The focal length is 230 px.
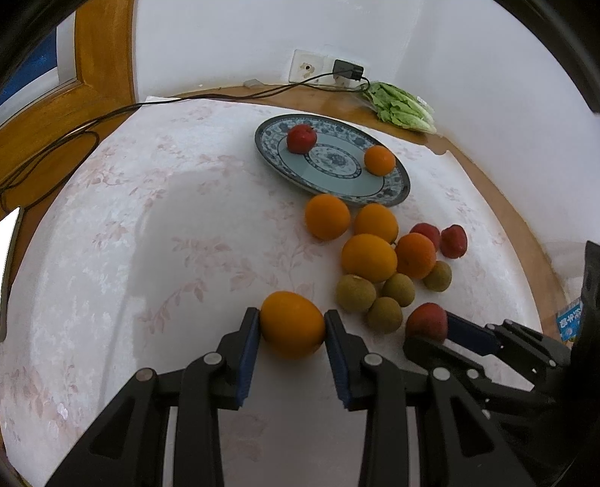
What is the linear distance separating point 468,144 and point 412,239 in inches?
24.34

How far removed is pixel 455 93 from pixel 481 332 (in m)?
0.703

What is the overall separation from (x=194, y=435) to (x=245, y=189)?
0.582 ft

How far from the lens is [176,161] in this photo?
193 millimetres

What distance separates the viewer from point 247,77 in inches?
15.03

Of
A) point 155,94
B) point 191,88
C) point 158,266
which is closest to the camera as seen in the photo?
point 158,266

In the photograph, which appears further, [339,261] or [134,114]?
[134,114]

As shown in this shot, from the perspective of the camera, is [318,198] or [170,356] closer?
[170,356]

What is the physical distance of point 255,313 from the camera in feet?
0.355

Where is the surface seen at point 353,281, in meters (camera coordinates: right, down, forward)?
(0.032, 0.022, 0.136)

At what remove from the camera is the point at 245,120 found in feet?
0.904

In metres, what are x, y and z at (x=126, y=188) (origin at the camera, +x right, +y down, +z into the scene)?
(-0.153, -0.052, 0.160)

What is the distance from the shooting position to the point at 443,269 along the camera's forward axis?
16.0cm

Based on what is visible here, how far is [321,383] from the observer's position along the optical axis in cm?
11.3

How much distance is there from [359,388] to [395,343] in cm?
8.7

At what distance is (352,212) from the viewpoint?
7.69 inches

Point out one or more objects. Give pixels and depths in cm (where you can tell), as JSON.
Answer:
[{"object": "blue packet", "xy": [570, 321]}, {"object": "orange", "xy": [292, 324], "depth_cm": 10.1}]

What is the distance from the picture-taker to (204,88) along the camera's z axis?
34.8 centimetres
